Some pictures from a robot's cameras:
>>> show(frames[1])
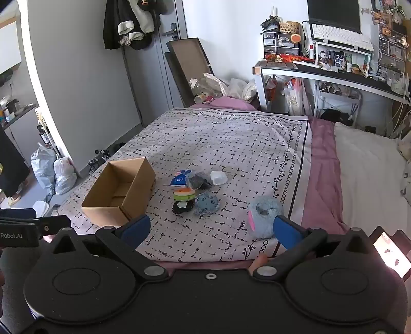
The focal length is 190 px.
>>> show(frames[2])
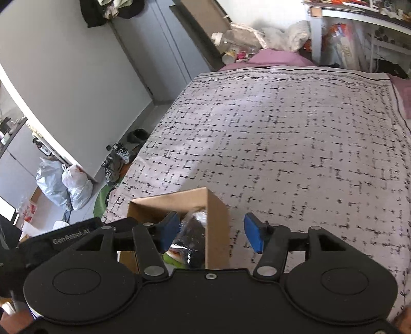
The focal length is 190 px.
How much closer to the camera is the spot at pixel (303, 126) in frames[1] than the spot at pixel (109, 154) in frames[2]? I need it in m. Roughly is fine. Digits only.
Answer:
0.55
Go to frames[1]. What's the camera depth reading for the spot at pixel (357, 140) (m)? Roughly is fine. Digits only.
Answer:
0.61
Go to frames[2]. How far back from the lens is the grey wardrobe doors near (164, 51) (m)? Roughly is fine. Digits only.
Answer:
1.19
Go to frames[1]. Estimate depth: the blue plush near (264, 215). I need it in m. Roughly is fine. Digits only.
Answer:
0.37
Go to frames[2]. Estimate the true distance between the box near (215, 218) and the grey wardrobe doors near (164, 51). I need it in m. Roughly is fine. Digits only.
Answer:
1.36
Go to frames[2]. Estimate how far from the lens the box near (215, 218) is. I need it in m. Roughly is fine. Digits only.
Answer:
0.26
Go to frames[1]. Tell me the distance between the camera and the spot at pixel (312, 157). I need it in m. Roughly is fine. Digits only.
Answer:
0.57
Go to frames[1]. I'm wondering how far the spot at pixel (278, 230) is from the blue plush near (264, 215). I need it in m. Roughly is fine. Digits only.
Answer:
0.27
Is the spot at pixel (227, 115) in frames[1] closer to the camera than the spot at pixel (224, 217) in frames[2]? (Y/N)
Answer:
N.
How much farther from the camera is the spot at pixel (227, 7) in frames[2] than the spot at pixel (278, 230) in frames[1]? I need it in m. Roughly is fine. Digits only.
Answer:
0.67
